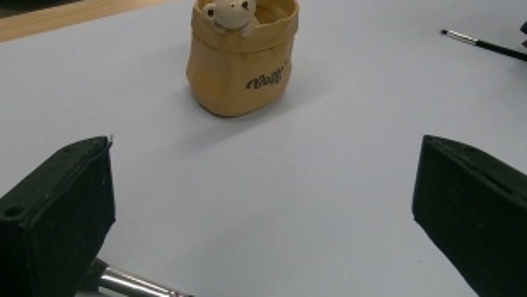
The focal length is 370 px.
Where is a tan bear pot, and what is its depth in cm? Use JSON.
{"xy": [239, 67], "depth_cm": 26.2}
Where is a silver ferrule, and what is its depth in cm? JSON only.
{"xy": [123, 285], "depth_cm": 19.3}
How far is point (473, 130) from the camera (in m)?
0.294
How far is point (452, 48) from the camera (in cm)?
38.0
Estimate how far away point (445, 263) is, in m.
0.213
